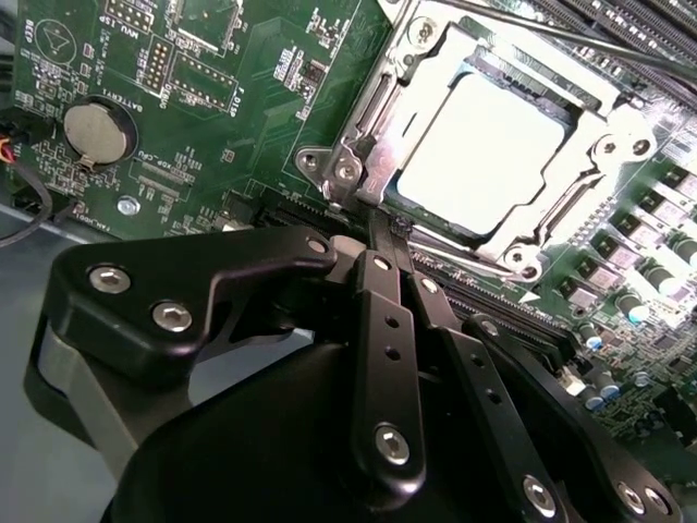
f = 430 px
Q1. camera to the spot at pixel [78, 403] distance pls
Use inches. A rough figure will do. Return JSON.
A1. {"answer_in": 3}

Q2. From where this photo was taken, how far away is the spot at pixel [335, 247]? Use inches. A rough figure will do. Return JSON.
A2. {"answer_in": 5}

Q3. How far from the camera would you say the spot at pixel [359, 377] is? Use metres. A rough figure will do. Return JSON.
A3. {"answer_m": 0.07}

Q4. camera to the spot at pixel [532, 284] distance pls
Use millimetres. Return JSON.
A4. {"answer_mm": 171}

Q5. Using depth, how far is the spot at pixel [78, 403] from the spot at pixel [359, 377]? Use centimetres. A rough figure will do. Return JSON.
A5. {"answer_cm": 5}

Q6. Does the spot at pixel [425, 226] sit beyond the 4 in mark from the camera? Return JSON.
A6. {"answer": true}

